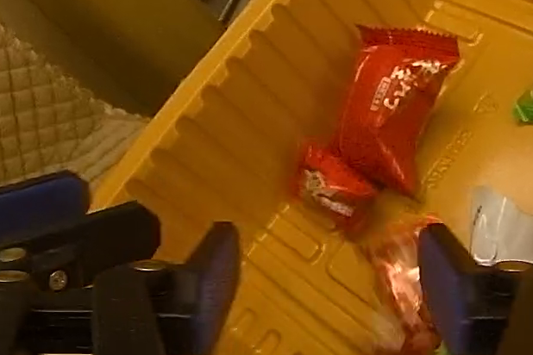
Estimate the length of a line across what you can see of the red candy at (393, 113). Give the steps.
Actual size ~ 6.2 cm
Edges: (378, 183), (412, 30)
Apparent size = sqrt((412 - 378)**2 + (183 - 30)**2) = 157 px
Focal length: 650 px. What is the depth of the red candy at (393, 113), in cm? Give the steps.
Depth = focal length * actual size / apparent size = 650 * 6.2 / 157 = 25.7 cm
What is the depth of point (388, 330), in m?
0.222
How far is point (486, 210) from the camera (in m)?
0.215
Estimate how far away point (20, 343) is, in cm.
7.1
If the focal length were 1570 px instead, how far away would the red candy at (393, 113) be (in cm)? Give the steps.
Depth = focal length * actual size / apparent size = 1570 * 6.2 / 157 = 62.0 cm
